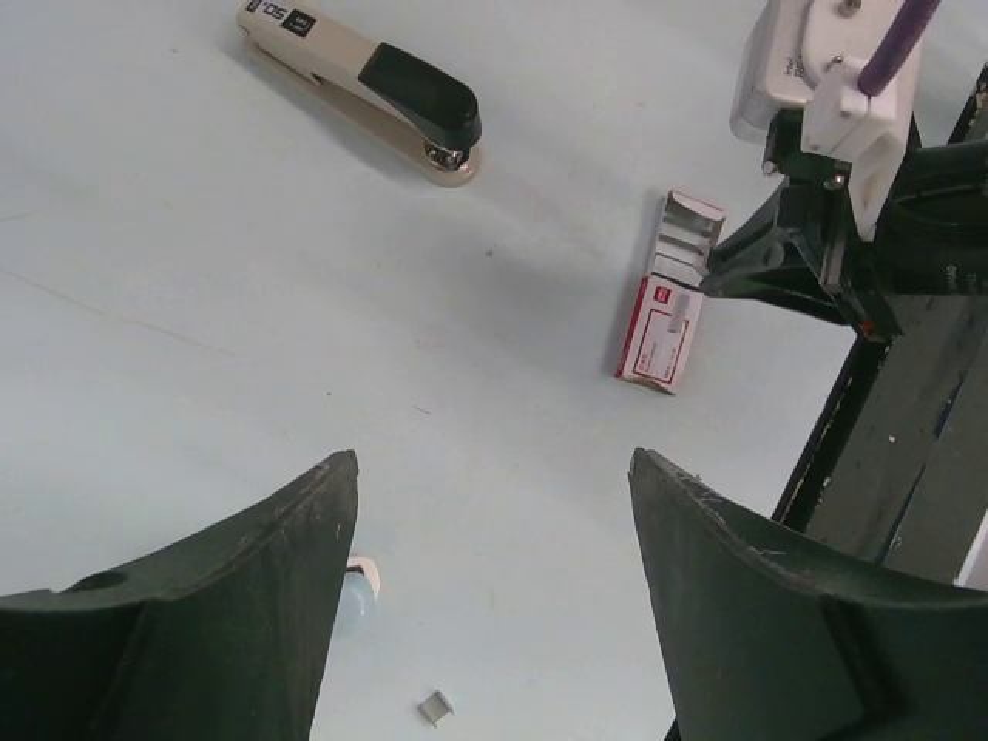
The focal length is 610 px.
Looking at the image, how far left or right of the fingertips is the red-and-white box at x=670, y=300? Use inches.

4.4 inches right.

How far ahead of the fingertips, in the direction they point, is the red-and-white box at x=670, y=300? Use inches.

Around 7.7 inches.

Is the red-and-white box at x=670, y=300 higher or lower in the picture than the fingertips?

Higher.

